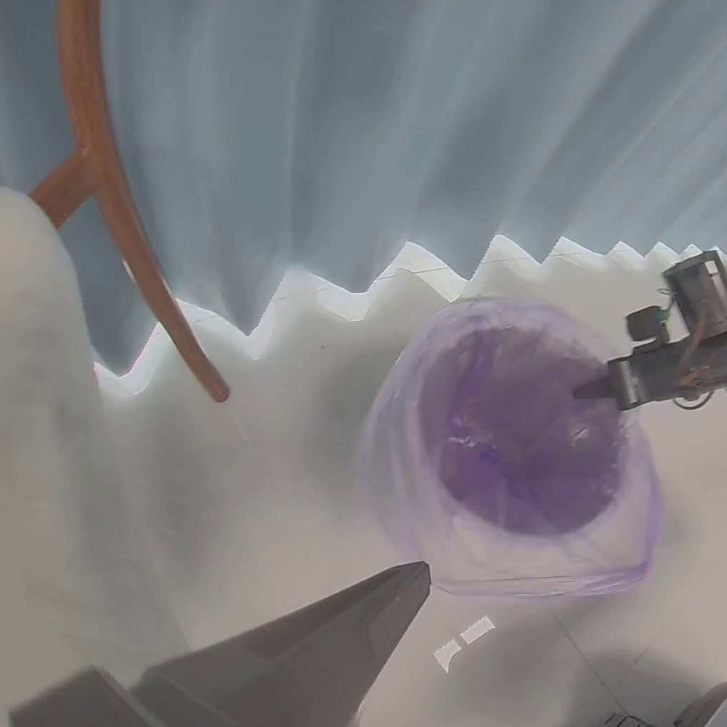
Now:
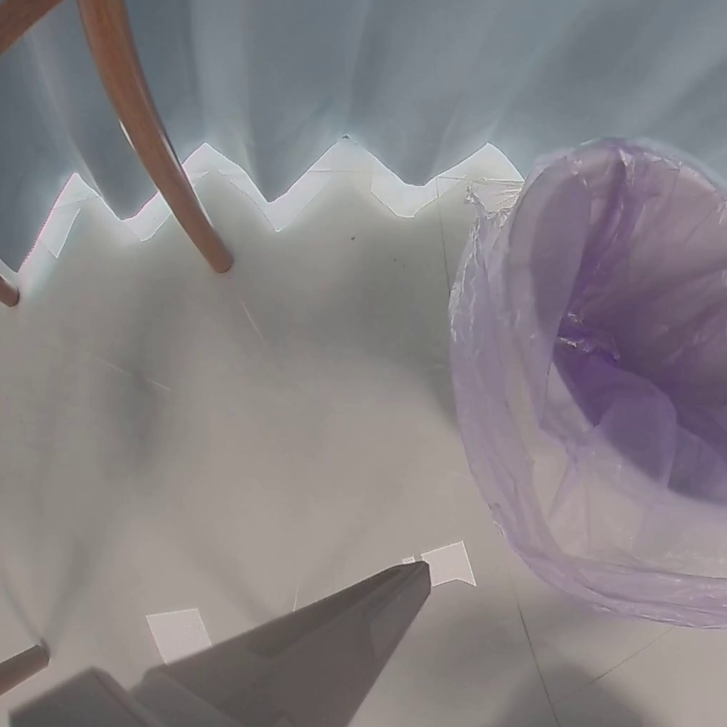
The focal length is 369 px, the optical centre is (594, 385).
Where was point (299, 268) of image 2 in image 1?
[285, 384]
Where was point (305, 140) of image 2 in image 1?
[263, 278]
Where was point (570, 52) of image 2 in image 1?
[454, 156]
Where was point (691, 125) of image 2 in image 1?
[564, 181]
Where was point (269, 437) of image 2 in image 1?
[301, 527]
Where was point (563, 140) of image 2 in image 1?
[467, 225]
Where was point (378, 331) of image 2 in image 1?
[366, 418]
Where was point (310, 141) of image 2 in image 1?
[267, 278]
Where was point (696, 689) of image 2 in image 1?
out of view
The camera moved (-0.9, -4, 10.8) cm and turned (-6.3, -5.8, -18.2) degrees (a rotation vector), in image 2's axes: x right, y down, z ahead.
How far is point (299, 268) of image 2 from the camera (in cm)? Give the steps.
Same point in image 1: (285, 384)
Lens distortion: too large to triangulate
Depth by eye ≈ 38.5 cm
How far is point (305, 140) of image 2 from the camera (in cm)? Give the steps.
Same point in image 1: (263, 278)
Lens distortion: too large to triangulate
Depth by eye ≈ 32.8 cm
